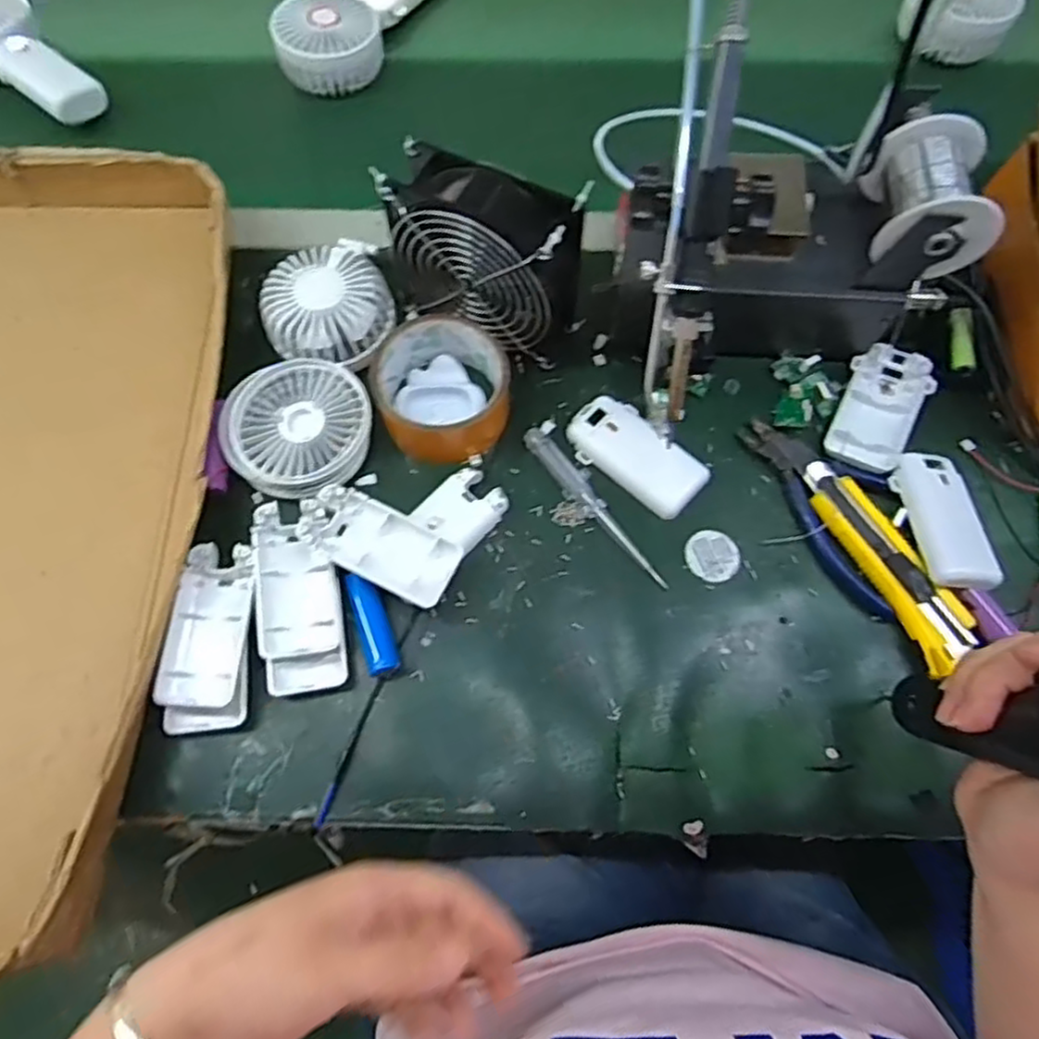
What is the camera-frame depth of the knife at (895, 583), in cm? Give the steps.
Edges: (814, 462), (956, 666)
Physical size across the view ≈ 15.5 cm
Apparent size = √((956 − 814)² + (666 − 462)²) = 249 px
Focal length ≈ 710 px
Depth = focal length × physical size ÷ apparent size = 710 × 15.5 ÷ 249 = 44.2 cm
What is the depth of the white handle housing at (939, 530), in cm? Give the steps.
Edges: (914, 452), (973, 589)
Physical size across the view ≈ 9.4 cm
Apparent size = √((973 − 914)² + (589 − 452)²) = 149 px
Depth = focal length × physical size ÷ apparent size = 710 × 9.4 ÷ 149 = 44.8 cm
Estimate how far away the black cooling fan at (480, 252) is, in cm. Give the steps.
Edges: (369, 173), (584, 226)
Physical size across the view ≈ 14.4 cm
Apparent size = √((584 − 369)² + (226 − 173)²) = 221 px
Depth = focal length × physical size ÷ apparent size = 710 × 14.4 ÷ 221 = 46.3 cm
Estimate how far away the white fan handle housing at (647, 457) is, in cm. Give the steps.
Edges: (580, 410), (690, 501)
Physical size across the view ≈ 9.5 cm
Apparent size = √((690 − 580)² + (501 − 410)²) = 143 px
Depth = focal length × physical size ÷ apparent size = 710 × 9.5 ÷ 143 = 47.2 cm
